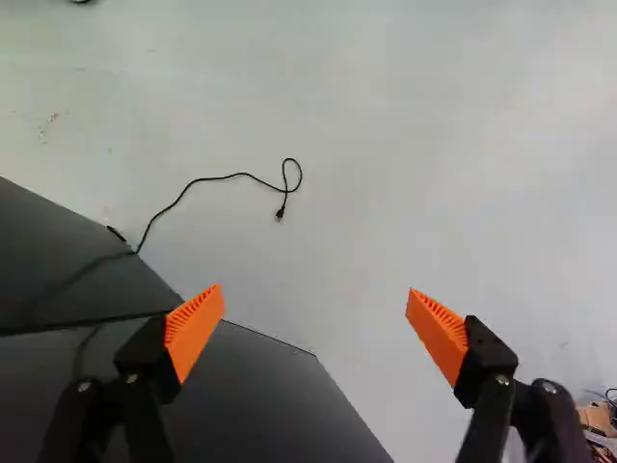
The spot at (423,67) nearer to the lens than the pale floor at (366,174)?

Nope.

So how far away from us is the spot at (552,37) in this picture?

166.2 cm.

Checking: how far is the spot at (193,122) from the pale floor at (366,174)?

approx 79.2 cm

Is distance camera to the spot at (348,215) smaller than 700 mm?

Nope.

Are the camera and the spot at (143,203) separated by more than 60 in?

Nope.

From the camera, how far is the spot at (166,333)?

12.6 cm, roughly.

